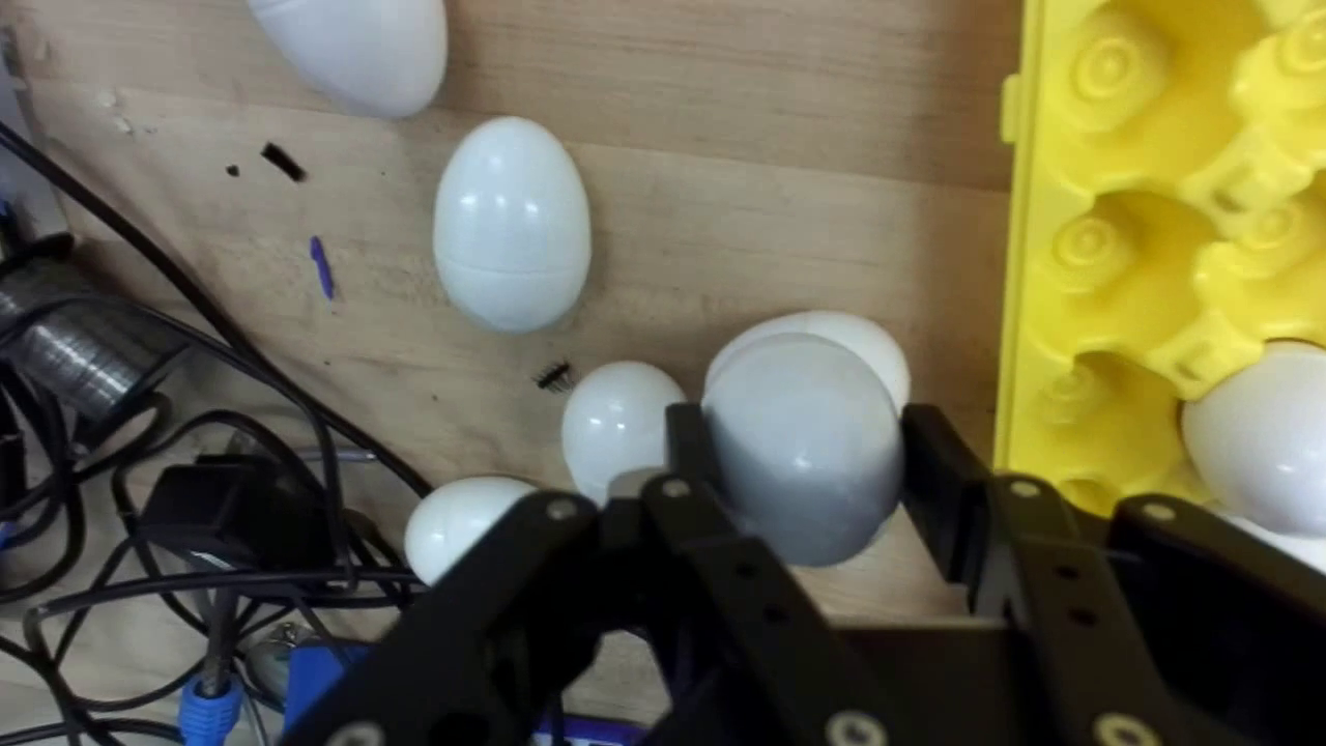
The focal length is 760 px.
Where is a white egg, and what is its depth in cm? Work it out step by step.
Position in the image: (513, 205)
Edges: (512, 117), (512, 332)
Apparent size = 332 - 117 = 215 px
Actual size ~ 6.0 cm
Distance = focal length * actual size / apparent size = 760 * 6.0 / 215 = 21.2 cm
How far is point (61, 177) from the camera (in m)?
0.24
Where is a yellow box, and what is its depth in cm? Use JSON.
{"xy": [1166, 89], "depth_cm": 18.0}
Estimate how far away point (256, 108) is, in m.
0.24
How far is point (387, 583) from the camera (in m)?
0.33
